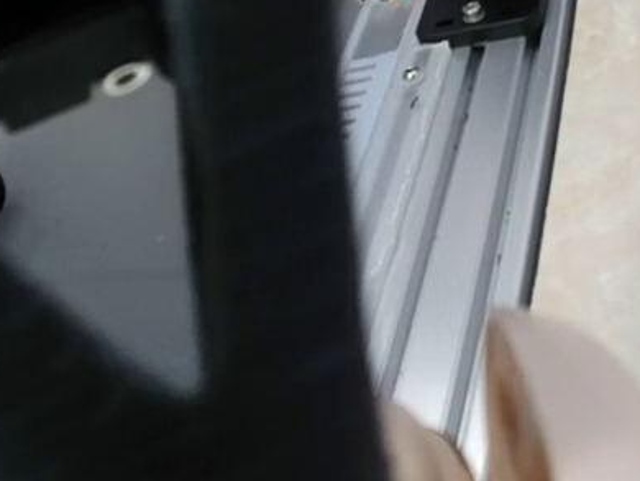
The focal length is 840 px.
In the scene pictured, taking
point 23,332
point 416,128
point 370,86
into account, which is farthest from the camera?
point 370,86

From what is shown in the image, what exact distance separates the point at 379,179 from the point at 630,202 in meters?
0.119

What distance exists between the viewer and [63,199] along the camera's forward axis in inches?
20.06

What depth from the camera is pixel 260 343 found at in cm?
5.0

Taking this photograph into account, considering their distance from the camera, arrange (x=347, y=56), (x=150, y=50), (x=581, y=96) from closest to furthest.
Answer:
(x=150, y=50)
(x=581, y=96)
(x=347, y=56)

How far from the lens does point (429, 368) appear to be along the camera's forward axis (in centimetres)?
30.4

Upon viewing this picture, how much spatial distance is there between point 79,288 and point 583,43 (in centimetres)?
28.7

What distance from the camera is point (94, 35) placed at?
0.091m

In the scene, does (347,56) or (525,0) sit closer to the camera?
(525,0)

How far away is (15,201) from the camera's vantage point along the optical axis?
21.04 inches

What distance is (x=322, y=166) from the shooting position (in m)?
0.052

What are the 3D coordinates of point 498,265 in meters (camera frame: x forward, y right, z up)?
(0.321, 0.069, -0.010)

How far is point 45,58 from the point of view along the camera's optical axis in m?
0.089

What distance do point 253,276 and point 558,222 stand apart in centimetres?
28.8

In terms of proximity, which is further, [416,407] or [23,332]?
[416,407]

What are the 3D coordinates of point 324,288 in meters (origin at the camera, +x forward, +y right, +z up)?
(0.051, 0.000, -0.003)

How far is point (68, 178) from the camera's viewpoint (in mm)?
523

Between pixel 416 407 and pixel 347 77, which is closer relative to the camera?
pixel 416 407

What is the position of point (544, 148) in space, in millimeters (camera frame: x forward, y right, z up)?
(351, 96, 39)

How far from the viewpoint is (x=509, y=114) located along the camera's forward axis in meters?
0.374

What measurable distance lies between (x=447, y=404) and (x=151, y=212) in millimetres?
225

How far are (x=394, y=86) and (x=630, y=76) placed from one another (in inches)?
4.84

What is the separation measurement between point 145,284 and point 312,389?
0.375m
